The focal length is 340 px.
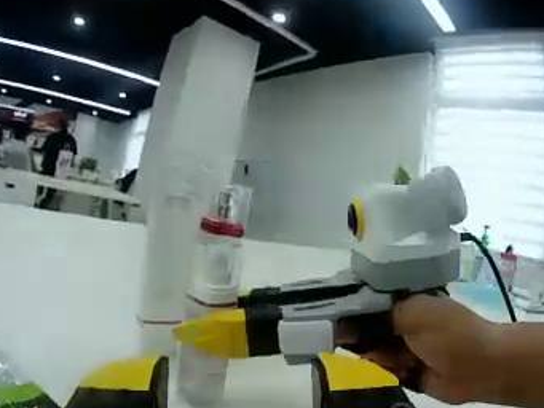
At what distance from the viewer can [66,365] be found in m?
0.197

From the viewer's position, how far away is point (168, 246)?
0.892ft

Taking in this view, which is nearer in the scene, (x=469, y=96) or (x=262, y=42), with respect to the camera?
(x=469, y=96)

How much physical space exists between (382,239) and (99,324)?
0.269 metres

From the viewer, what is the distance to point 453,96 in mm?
2386

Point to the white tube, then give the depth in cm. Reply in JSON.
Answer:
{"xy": [168, 263], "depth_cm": 27.3}

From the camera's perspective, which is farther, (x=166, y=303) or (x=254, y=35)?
(x=254, y=35)

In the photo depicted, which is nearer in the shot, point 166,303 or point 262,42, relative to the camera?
point 166,303

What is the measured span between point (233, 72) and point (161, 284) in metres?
2.937

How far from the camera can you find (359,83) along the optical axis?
3084mm

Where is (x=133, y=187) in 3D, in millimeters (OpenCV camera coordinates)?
(-1274, -153, 2924)

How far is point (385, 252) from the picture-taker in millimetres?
188

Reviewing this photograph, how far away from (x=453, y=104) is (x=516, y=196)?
2.970 ft

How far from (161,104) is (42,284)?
9.190 ft

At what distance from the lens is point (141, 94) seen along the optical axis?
4520mm

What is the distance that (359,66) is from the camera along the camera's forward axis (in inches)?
122.80

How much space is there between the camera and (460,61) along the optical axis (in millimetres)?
2367

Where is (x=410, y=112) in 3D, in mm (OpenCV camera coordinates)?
(1196, -766, 2633)
